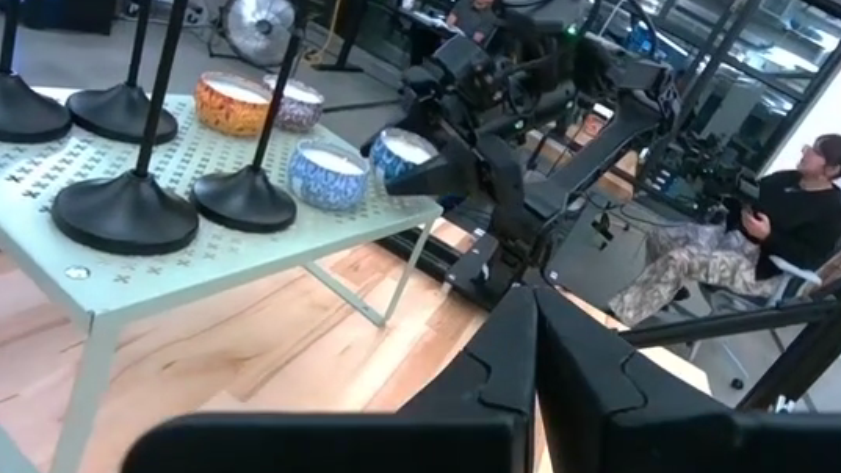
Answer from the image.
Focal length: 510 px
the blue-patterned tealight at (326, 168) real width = 6.8 cm
